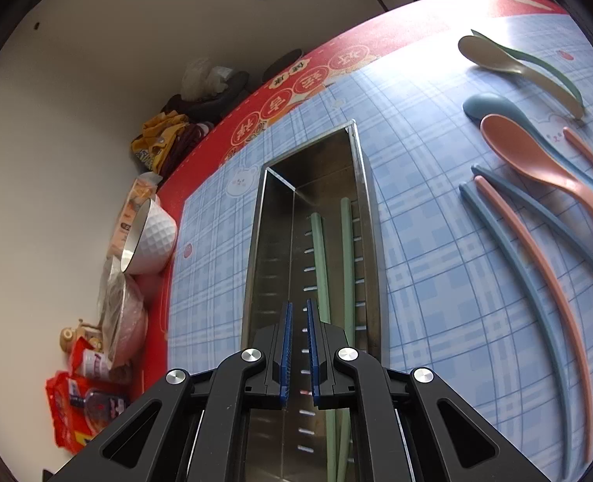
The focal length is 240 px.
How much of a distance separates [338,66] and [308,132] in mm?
151

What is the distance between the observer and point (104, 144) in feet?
2.249

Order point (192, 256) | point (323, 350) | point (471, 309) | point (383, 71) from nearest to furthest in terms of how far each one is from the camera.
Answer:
point (323, 350) → point (471, 309) → point (383, 71) → point (192, 256)

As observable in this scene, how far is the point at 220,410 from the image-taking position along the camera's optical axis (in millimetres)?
52

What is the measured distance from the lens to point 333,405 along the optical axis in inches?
2.53

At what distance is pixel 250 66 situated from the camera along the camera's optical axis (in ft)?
3.046

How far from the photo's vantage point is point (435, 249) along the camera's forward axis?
0.438 ft

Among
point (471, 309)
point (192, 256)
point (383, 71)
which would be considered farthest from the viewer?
point (192, 256)

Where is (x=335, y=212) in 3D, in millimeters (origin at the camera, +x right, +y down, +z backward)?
(32, -23, -194)

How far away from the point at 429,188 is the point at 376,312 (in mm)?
101

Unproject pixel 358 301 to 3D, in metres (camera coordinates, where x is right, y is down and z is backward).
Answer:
(0.041, 0.040, -0.154)

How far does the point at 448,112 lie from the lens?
15.6cm

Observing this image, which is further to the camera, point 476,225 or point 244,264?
point 244,264

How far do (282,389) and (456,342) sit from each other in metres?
0.102

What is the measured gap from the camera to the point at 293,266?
0.660 feet

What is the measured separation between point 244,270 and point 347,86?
255 mm

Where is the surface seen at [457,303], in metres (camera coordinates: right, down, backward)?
(0.093, 0.035, -0.113)

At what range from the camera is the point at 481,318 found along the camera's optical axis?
0.328ft

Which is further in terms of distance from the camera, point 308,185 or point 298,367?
point 308,185

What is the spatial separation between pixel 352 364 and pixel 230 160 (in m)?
0.372

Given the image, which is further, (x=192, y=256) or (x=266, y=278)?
(x=192, y=256)

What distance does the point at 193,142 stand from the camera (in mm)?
707

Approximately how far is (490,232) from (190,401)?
0.172m
